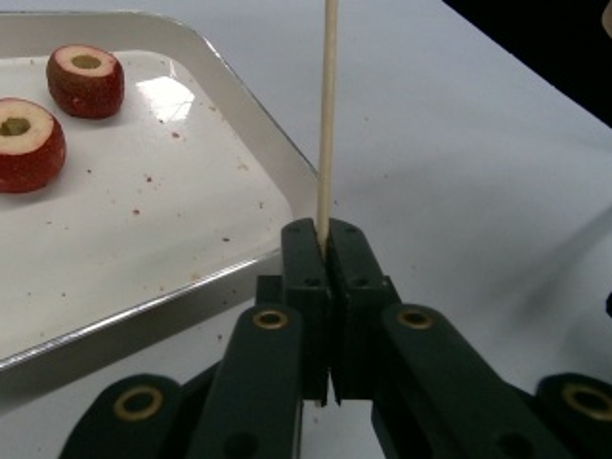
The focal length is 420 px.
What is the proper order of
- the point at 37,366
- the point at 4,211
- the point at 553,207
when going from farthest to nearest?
the point at 553,207 > the point at 4,211 > the point at 37,366

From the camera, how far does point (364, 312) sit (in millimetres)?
76

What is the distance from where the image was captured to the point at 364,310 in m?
0.076

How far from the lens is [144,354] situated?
0.406 feet

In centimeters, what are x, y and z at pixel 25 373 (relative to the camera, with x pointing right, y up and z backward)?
(-7.8, -4.0, -10.9)

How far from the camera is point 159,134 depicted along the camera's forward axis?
0.177 metres

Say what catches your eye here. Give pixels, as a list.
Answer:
- thin wooden skewer (327, 115)
- white tray (62, 335)

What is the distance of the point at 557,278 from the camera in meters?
0.220

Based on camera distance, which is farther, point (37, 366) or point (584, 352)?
point (584, 352)

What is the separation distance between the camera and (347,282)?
0.077 metres

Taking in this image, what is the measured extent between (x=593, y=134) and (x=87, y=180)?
0.381 m

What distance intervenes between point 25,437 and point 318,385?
81 mm

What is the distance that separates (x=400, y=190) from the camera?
0.721ft

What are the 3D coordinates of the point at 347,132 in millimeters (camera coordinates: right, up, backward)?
(22, 54, -234)

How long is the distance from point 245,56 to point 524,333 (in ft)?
0.681

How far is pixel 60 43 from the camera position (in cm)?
18.3

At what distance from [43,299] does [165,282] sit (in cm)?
3.7

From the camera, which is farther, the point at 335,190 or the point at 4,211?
the point at 335,190
